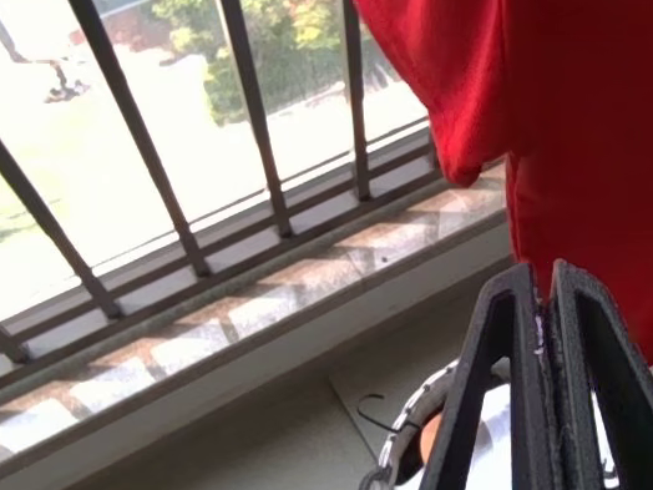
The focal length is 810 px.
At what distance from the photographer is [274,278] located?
1.333 meters

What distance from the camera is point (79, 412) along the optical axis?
1240mm

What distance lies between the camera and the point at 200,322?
130.2cm

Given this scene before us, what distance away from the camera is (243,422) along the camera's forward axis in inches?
57.60
